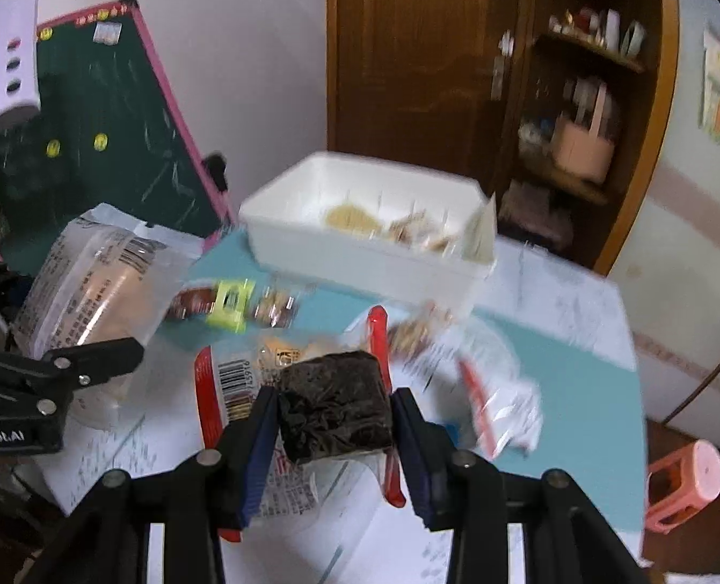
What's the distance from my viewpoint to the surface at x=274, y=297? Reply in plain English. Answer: Roughly 35.1 cm from the viewpoint.
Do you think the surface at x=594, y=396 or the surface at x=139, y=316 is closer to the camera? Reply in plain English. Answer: The surface at x=139, y=316 is in front.
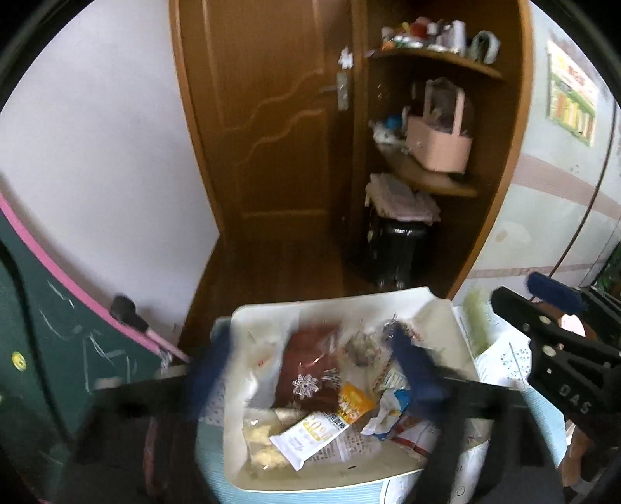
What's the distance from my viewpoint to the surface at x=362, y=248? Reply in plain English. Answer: Roughly 139.1 cm from the viewpoint.
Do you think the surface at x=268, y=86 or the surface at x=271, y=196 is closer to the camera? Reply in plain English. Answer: The surface at x=268, y=86 is in front.
